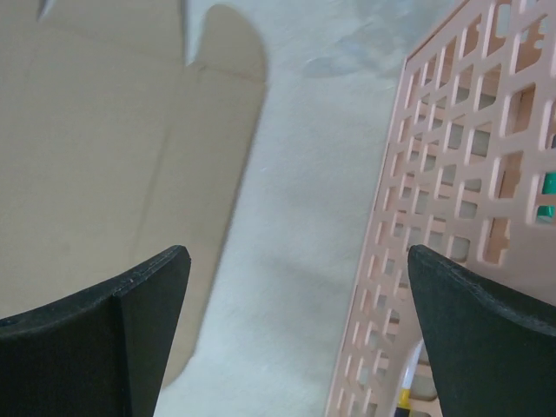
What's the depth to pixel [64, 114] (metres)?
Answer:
Roughly 0.238 metres from the viewpoint.
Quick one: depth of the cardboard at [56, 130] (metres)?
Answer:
About 0.238 metres.
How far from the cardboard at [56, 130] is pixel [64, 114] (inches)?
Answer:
I get 0.4 inches.
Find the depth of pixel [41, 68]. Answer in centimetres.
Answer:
Approximately 23.8 centimetres.
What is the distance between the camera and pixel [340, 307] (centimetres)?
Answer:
It's about 24.2 centimetres away.
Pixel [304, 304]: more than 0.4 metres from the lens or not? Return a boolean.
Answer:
False
